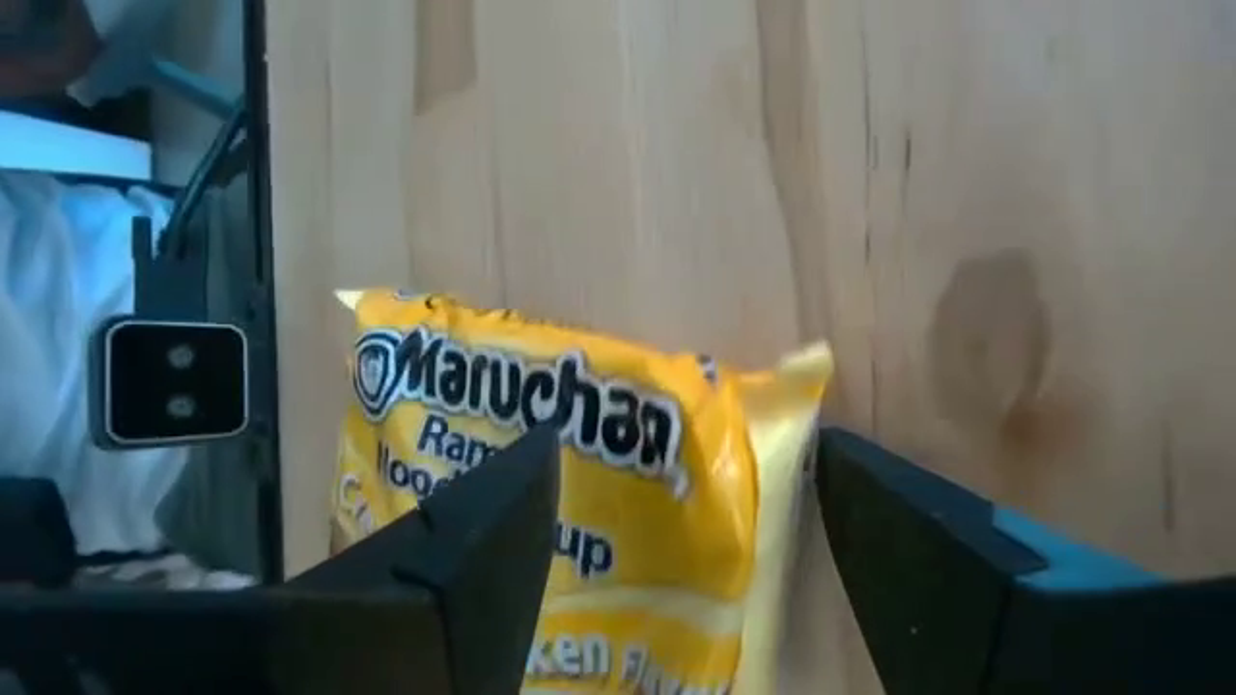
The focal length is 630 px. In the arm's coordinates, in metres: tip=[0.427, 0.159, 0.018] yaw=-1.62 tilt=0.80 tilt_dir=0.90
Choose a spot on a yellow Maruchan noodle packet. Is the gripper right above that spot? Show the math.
Yellow Maruchan noodle packet: at (688, 431)
Going straight down, the gripper lands at: (691, 455)
Error right in the image ≈ 0.008 m
Error up in the image ≈ 0.004 m
Image right, in the arm's axes = (cos(yaw), sin(yaw)) = (cos(-1.62), sin(-1.62)) = (-0.049, -0.999)
Image up, in the arm's axes = (-sin(yaw), cos(yaw)) = (0.999, -0.049)
Move = error right * image right + error up * image up = 0.008 * (-0.049, -0.999) + 0.004 * (0.999, -0.049) = (0.004, -0.008) m
Goal = tip + move = (0.427, 0.159) + (0.004, -0.008) = (0.431, 0.151) m
Length of the move = sqrt(0.004^2 + (-0.008)^2) = 0.009 m
Lined up (within 0.02 m)? 0.009 < 0.02, so yes
